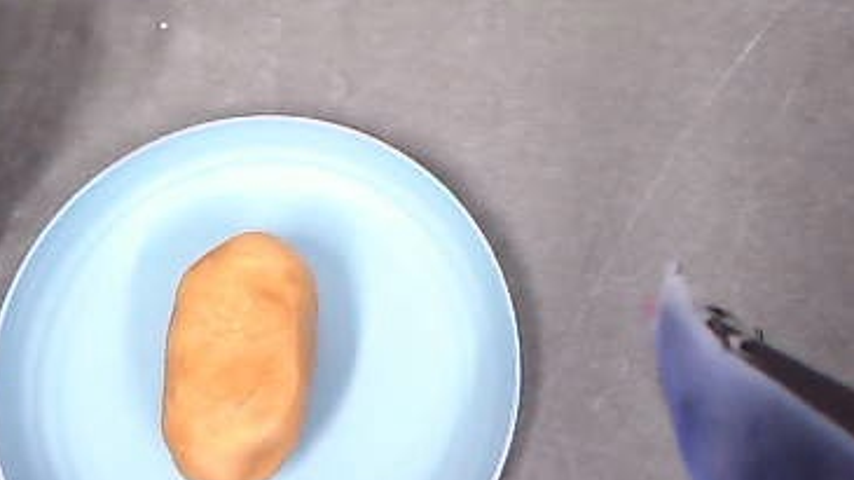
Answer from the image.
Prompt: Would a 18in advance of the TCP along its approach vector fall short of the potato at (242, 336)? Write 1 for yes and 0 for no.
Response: 0

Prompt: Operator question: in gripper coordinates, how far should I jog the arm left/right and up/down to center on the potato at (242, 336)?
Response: It's 1.9cm to the left and 12.8cm down in the gripper's frame.

